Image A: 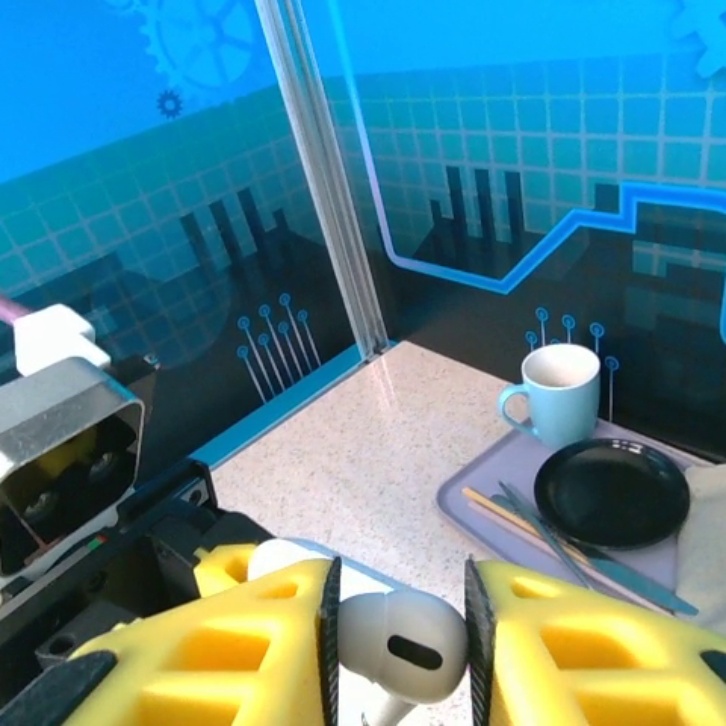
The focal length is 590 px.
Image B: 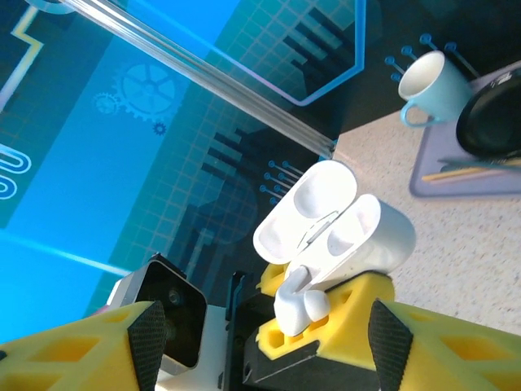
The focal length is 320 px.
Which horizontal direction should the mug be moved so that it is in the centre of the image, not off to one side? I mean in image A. left
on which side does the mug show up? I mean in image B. right
